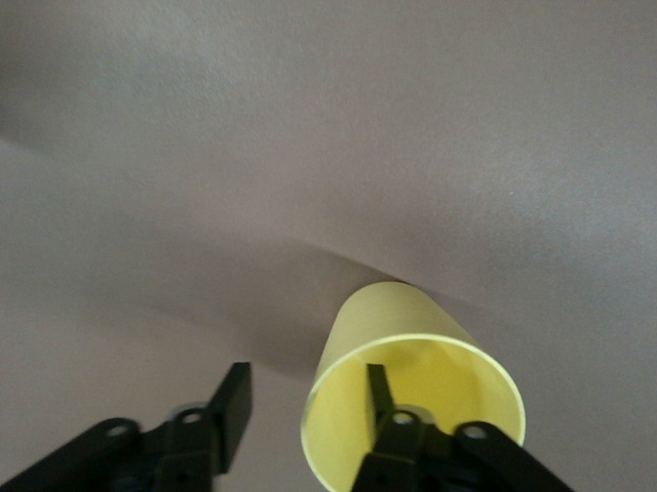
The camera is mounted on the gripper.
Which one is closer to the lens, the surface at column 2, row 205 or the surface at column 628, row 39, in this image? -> The surface at column 628, row 39 is nearer.
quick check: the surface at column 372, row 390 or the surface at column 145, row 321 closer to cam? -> Should be the surface at column 372, row 390.
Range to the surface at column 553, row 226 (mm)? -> It's 198 mm away.
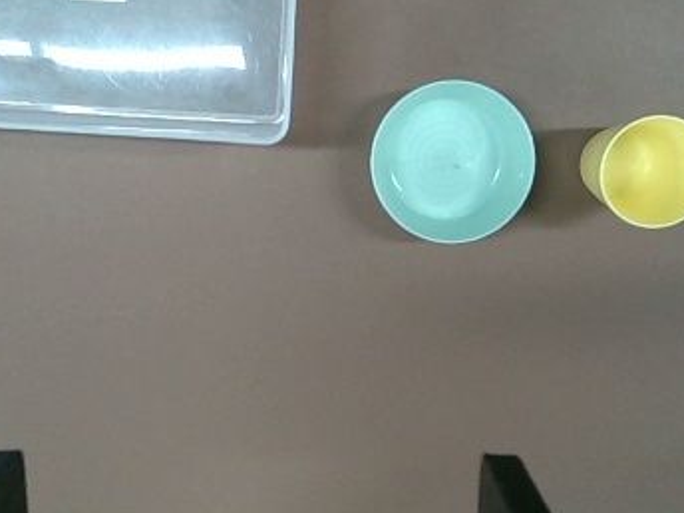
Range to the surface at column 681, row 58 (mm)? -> It's 595 mm away.
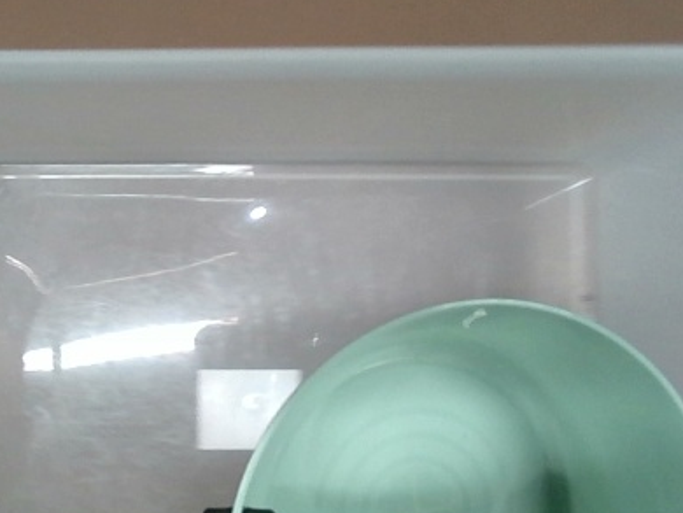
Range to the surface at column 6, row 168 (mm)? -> It's 300 mm away.
